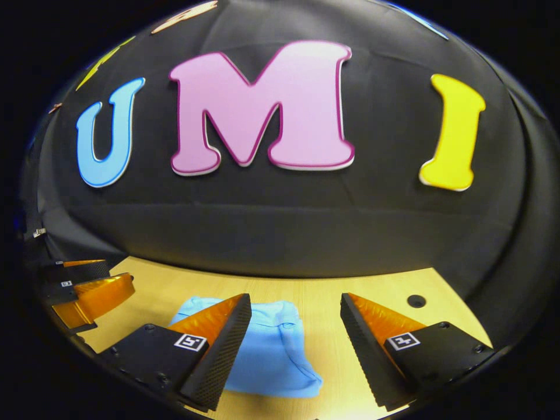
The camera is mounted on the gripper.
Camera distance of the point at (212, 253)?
About 17.4 in

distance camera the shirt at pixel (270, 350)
About 9.9 in

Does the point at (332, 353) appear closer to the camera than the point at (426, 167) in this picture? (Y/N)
Y

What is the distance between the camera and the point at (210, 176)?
About 12.8 in

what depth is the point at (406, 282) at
About 15.5 in

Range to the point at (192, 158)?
About 12.2 in

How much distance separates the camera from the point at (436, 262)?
About 15.5 in

